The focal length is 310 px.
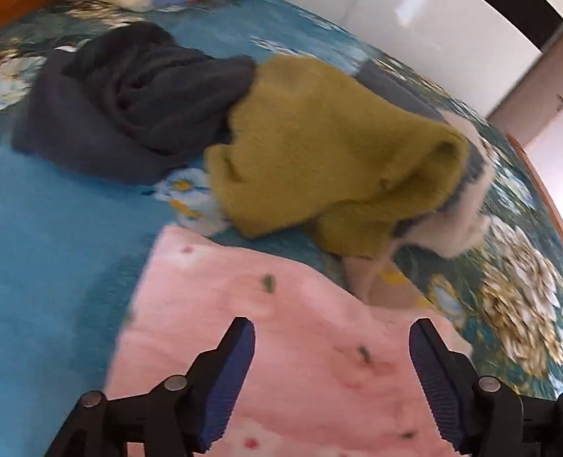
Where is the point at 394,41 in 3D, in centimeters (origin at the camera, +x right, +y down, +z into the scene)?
(53.9, -97.8, 130.0)

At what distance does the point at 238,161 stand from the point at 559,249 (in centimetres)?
101.8

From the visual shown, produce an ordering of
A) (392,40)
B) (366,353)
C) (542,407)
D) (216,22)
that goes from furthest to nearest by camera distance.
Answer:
1. (392,40)
2. (216,22)
3. (366,353)
4. (542,407)

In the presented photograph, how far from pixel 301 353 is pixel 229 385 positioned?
0.141 metres

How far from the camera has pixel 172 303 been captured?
0.724ft

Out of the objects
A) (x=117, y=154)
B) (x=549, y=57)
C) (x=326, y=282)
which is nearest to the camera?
(x=326, y=282)

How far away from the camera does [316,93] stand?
1.216 ft

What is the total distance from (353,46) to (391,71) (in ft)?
0.577

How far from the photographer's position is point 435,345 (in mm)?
89

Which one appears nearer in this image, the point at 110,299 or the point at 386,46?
the point at 110,299

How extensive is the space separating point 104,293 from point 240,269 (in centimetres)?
13.9

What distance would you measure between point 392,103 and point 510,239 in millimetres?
487

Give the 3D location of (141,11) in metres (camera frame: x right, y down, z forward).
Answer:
(-0.432, -0.623, 0.664)

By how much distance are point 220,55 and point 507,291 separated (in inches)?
30.77

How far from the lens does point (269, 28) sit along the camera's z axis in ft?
2.741

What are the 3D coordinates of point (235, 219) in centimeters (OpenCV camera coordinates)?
(-5.3, -1.1, 35.3)

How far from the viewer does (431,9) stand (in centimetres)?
112.4

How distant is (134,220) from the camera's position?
0.315 metres

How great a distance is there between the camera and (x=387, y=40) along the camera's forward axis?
1.308 m

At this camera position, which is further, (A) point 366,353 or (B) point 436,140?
(B) point 436,140

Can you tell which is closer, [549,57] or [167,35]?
[167,35]

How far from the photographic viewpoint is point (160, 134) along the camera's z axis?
33.4cm

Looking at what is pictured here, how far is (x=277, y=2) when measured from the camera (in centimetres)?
107.8
